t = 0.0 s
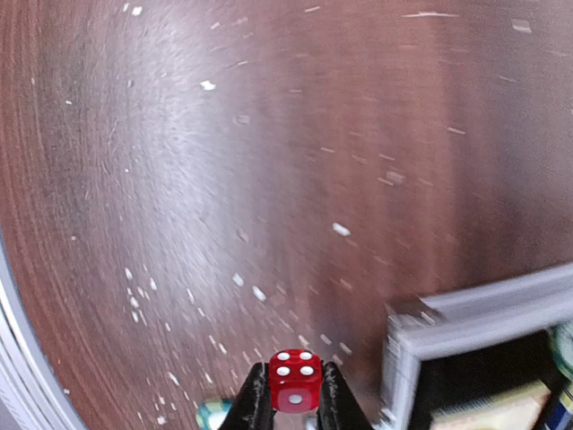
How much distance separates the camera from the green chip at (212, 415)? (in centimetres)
13.3 centimetres.
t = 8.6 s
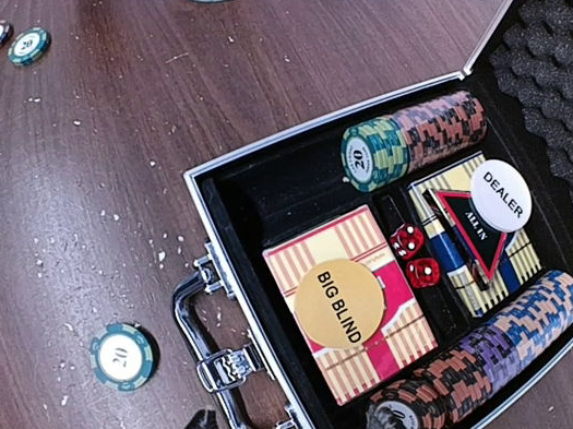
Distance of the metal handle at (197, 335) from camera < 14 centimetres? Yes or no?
No.
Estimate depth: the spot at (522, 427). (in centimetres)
19.6 centimetres.
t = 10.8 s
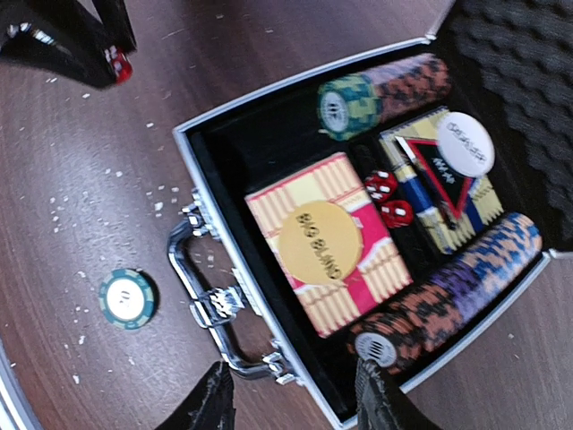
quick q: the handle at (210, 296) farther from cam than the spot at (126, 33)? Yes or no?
Yes.
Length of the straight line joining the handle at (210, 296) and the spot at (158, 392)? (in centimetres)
8.5 centimetres.
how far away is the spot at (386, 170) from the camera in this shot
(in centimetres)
19.4 centimetres.
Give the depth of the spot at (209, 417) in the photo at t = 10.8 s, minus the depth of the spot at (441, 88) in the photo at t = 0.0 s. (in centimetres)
-2.9 centimetres.
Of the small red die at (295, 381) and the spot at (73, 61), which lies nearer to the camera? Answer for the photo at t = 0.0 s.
The small red die at (295, 381).
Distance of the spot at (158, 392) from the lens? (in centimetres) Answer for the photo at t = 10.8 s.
16.5 centimetres.
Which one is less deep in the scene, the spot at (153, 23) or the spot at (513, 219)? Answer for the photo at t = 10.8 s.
The spot at (513, 219).
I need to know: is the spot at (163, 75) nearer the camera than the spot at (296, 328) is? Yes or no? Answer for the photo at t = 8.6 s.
No.
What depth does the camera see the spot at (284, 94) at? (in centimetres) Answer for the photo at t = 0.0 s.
10.1 centimetres.
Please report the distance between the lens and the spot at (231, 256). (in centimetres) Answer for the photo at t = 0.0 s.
11.7 centimetres.
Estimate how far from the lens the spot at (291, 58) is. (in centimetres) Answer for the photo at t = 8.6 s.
26.4 centimetres.
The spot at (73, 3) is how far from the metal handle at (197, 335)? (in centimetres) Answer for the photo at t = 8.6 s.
31.5 centimetres.
